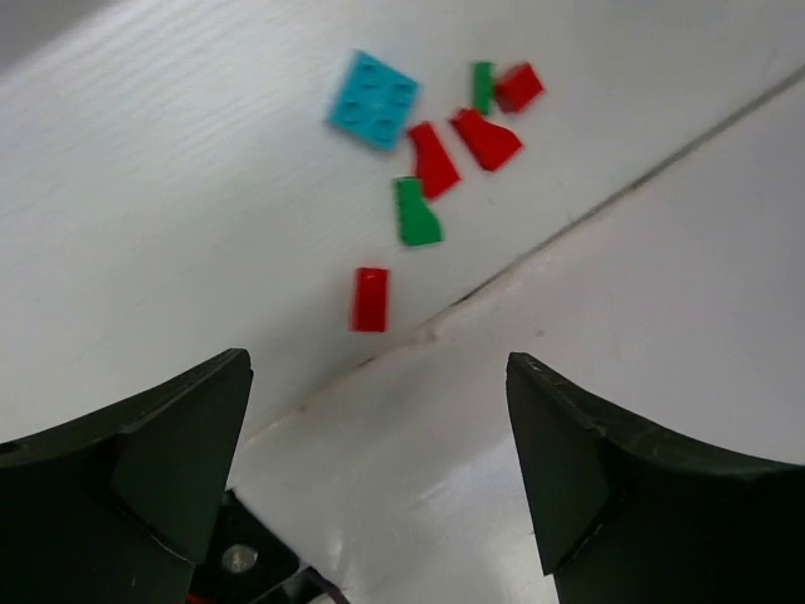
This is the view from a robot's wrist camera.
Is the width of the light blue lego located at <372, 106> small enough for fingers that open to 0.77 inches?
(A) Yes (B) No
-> (B)
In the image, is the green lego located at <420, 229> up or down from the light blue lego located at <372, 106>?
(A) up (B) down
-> (B)
